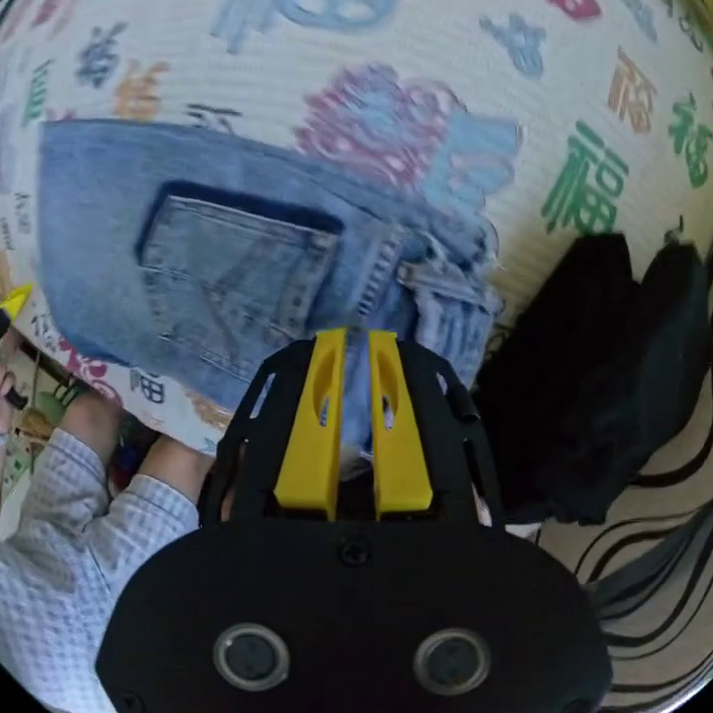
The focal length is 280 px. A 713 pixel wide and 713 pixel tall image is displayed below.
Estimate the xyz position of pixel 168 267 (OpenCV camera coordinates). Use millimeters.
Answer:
(-149, -67, 183)

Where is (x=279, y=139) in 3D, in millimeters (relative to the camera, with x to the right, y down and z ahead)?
(-51, -139, 142)

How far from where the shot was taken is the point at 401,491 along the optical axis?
63 mm

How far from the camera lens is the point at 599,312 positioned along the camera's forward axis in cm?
13.5

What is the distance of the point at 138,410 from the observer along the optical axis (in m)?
0.33

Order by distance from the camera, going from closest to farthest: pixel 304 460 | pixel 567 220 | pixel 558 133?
pixel 304 460 < pixel 558 133 < pixel 567 220

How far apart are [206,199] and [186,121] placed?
6.4 centimetres

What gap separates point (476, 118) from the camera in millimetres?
125

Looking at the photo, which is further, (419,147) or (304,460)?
(419,147)

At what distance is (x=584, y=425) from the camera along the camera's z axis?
136 millimetres

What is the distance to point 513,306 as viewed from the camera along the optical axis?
208 mm

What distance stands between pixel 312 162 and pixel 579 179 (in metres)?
0.20

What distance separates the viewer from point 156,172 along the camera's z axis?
150 millimetres

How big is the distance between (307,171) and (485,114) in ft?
0.40

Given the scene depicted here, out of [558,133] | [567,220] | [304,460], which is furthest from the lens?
[567,220]

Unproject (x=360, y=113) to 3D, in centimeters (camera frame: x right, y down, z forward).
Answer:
(0.2, -14.8, 13.0)

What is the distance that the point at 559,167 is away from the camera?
13.6 centimetres

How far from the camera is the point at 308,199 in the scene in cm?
16.3

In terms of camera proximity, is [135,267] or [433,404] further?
[135,267]

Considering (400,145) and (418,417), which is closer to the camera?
(418,417)

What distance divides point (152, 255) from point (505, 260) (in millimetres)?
277

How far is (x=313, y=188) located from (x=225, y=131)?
7.7cm

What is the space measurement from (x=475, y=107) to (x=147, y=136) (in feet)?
0.78
